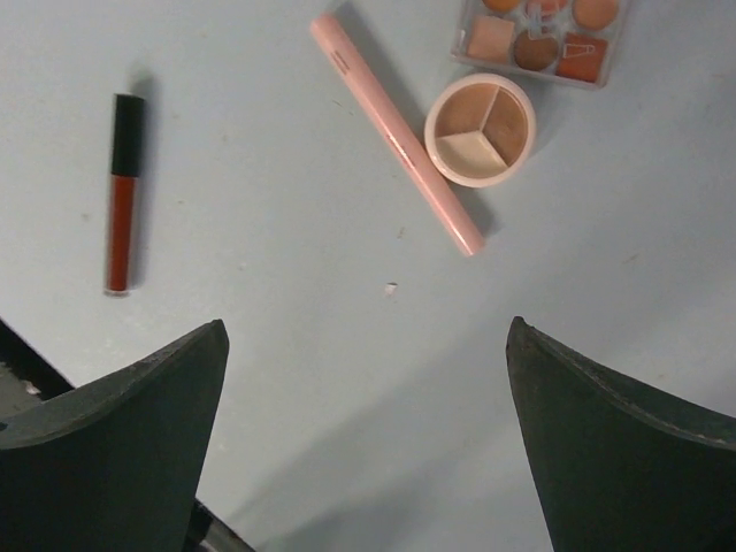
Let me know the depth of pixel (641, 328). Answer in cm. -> I'd estimate 25.7 centimeters.
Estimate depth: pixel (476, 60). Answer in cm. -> Around 22.1 centimeters.
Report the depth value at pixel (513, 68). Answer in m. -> Somewhere near 0.220 meters.
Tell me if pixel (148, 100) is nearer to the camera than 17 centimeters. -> nope
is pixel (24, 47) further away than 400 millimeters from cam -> nope
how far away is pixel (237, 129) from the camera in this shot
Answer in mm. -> Looks like 245 millimeters.
